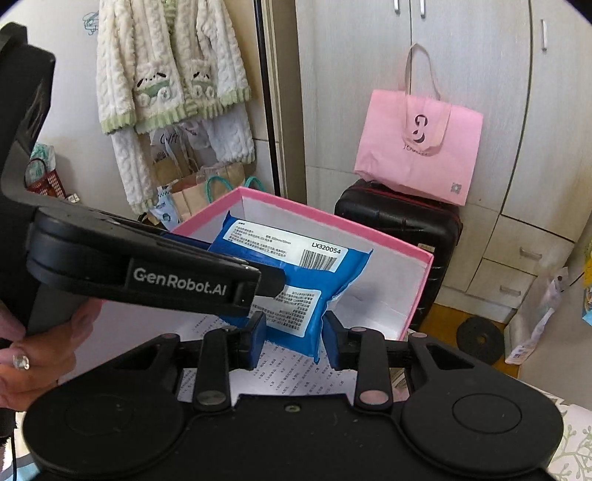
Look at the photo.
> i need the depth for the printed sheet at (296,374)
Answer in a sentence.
In camera coordinates, the printed sheet at (296,374) has a depth of 8.0 inches.
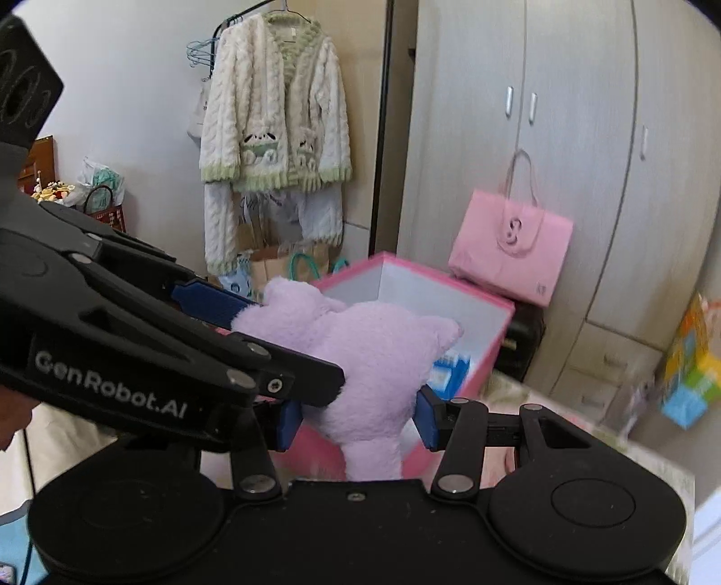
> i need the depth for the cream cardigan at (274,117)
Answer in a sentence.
In camera coordinates, the cream cardigan at (274,117) has a depth of 36.2 inches.
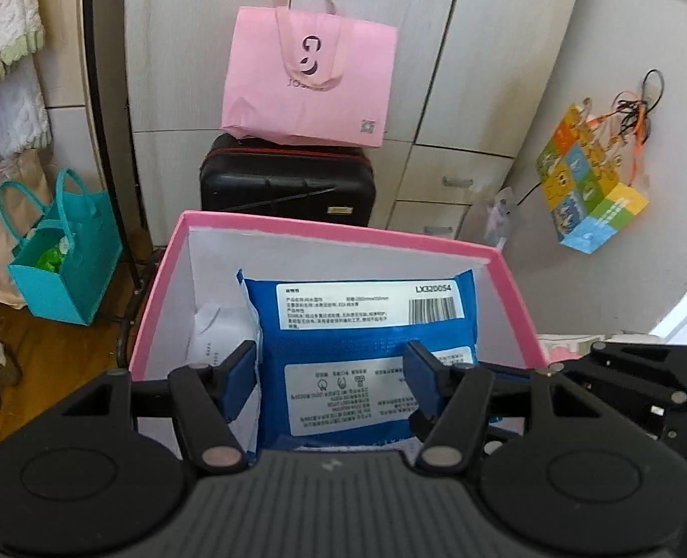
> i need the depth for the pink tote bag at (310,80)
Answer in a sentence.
In camera coordinates, the pink tote bag at (310,80) has a depth of 24.6 inches.
